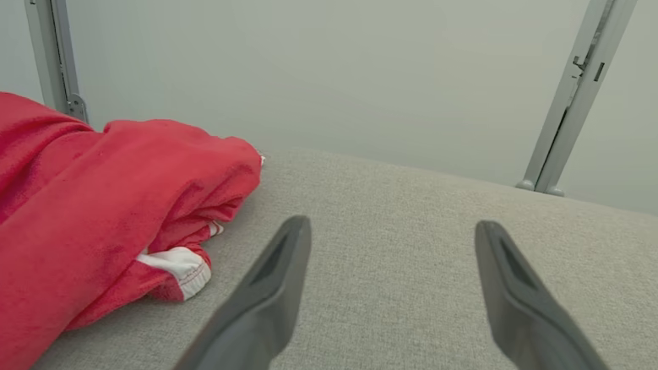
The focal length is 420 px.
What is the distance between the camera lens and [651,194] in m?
0.80

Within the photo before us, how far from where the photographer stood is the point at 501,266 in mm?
84

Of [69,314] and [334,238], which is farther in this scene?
[334,238]

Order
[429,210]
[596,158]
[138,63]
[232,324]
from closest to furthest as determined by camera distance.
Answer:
[232,324]
[429,210]
[596,158]
[138,63]

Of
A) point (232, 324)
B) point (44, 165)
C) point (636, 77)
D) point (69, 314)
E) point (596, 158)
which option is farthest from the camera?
point (596, 158)

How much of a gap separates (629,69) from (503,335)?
856mm

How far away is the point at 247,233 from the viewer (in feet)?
1.12

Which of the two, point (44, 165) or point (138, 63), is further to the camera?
point (138, 63)

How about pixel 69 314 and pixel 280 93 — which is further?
pixel 280 93

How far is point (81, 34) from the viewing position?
86.9 centimetres

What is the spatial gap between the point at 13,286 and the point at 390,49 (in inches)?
27.46

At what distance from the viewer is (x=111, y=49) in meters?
0.87

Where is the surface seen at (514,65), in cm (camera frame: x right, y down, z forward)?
(34.7, -22.4, 75.1)

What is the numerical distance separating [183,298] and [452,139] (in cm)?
68.2

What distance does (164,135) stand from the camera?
11.94 inches

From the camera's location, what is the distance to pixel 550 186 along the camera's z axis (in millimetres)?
831

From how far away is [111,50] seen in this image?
2.872 feet

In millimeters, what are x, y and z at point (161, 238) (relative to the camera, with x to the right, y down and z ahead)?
(-102, 34, 265)

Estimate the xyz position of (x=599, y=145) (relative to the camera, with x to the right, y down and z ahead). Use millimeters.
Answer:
(547, -82, 783)

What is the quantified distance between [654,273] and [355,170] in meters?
0.32

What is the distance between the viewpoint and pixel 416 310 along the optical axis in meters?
0.28

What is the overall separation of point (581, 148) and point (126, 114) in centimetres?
94.7

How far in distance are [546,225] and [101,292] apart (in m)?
0.39
